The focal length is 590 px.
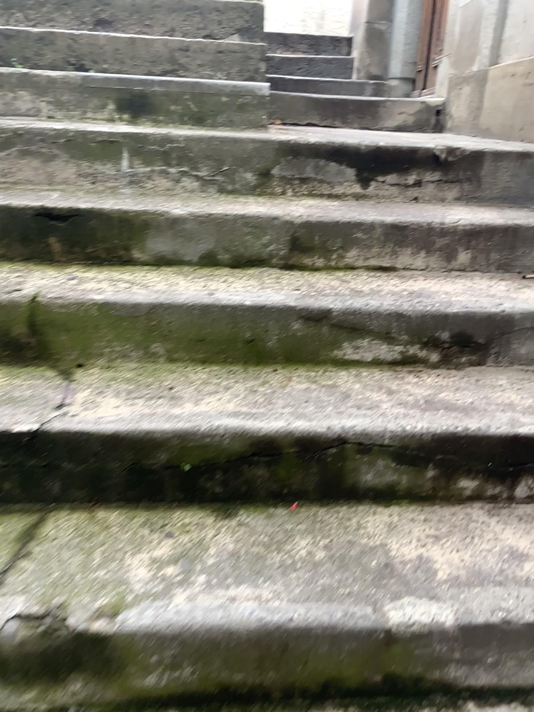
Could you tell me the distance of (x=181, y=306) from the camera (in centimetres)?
135

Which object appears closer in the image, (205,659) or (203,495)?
(205,659)

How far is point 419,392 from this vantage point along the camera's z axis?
4.31ft

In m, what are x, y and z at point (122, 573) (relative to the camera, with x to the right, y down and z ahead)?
(-0.24, 0.37, 0.98)

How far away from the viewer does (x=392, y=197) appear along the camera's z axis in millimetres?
1775

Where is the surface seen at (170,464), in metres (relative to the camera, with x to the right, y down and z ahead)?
(-0.18, 0.22, 1.13)

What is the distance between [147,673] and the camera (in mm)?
912

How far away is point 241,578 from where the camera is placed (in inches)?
38.6

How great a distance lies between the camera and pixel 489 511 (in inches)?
46.7

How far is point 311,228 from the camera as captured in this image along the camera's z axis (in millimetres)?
1606

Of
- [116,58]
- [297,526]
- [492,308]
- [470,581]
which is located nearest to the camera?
[470,581]

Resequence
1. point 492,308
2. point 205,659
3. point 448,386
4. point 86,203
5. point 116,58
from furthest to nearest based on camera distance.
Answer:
1. point 116,58
2. point 86,203
3. point 492,308
4. point 448,386
5. point 205,659

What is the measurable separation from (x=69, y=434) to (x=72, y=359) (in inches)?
11.6

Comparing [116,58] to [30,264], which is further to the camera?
[116,58]

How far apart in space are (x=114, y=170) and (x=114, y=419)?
37.2 inches

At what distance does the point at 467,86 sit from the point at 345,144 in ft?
4.36

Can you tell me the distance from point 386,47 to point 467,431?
3.90 m

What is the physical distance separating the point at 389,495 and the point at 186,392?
467 mm

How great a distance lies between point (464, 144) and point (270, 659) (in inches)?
63.4

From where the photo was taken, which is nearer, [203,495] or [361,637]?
[361,637]

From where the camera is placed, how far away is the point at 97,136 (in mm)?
1769

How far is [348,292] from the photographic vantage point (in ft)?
4.85

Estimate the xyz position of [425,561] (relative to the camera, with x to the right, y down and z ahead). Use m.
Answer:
(0.28, 0.38, 1.04)
